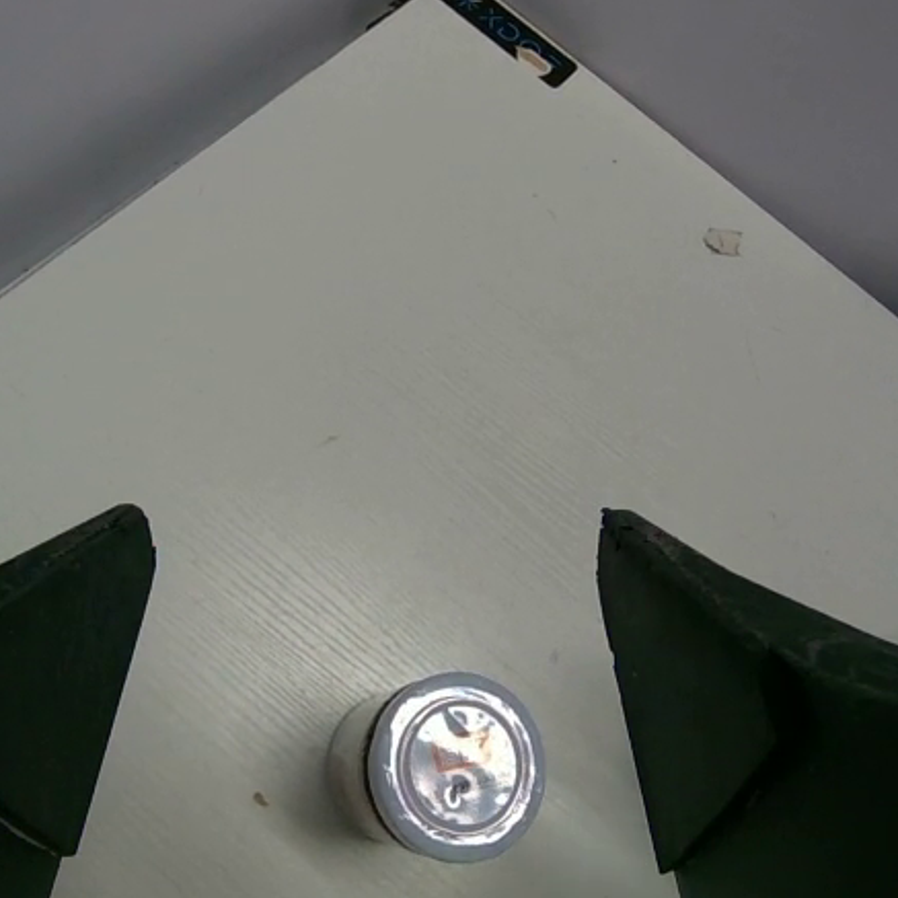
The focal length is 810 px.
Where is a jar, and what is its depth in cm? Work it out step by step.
Location: (461, 765)
Opposite edges: (436, 677), (436, 859)
Size in the image = 859 − 677 = 182 px
Actual size ≈ 5.8 cm
Distance from the camera = focal length × actual size ÷ size in the image = 810 × 5.8 ÷ 182 = 25.8 cm
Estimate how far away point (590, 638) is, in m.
0.40
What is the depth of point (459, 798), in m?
0.27
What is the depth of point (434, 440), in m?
0.42
